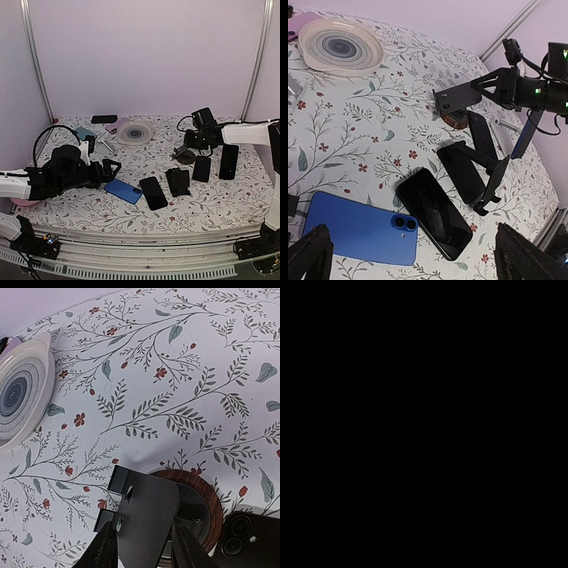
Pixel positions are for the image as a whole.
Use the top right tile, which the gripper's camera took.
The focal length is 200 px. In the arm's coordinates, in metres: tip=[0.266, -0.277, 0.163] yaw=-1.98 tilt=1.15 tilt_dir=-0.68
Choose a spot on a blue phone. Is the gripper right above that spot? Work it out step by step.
Blue phone: at (363, 227)
Spot straight below the gripper: (346, 248)
Offset right in the image: about 0.017 m
Offset up in the image: about 0.028 m
Image right, in the arm's axes = (cos(yaw), sin(yaw)) = (cos(-1.98), sin(-1.98)) = (-0.398, -0.917)
Image up, in the arm's axes = (-sin(yaw), cos(yaw)) = (0.917, -0.398)
Move = offset right * image right + offset up * image up = 0.017 * (-0.398, -0.917) + 0.028 * (0.917, -0.398) = (0.019, -0.027) m
Goal = tip + move = (0.266, -0.277) + (0.019, -0.027) = (0.285, -0.304) m
Distance to move = sqrt(0.019^2 + (-0.027)^2) = 0.033 m
Lined up (within 0.02 m)? 0.033 >= 0.02, so no
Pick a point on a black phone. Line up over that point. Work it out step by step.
Black phone: at (434, 213)
Spot straight below the gripper: (346, 248)
Offset right in the image: about 0.123 m
Offset up in the image: about 0.062 m
Image right, in the arm's axes = (cos(yaw), sin(yaw)) = (cos(-1.98), sin(-1.98)) = (-0.398, -0.917)
Image up, in the arm's axes = (-sin(yaw), cos(yaw)) = (0.917, -0.398)
Move = offset right * image right + offset up * image up = 0.123 * (-0.398, -0.917) + 0.062 * (0.917, -0.398) = (0.008, -0.137) m
Goal = tip + move = (0.266, -0.277) + (0.008, -0.137) = (0.274, -0.414) m
Distance to move = sqrt(0.008^2 + (-0.137)^2) = 0.137 m
Already lined up (within 0.02 m)? 0.137 >= 0.02, so no
